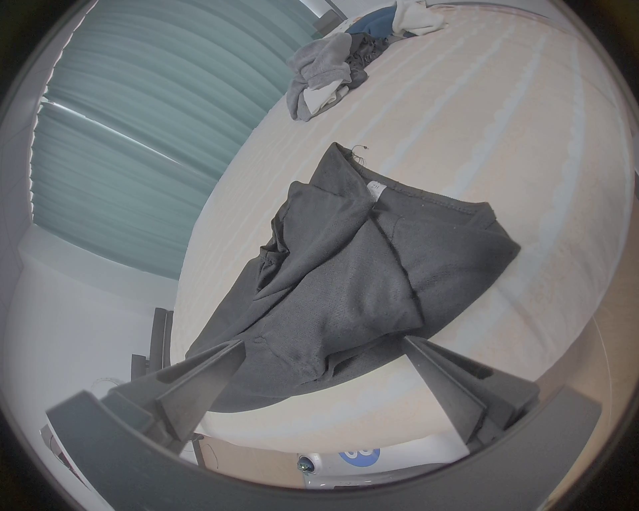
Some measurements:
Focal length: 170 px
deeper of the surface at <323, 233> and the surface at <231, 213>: The surface at <231, 213>.
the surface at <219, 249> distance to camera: 47 cm.
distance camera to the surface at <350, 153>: 20 cm.
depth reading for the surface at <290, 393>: 14 cm.
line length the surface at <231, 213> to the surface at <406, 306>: 55 cm.
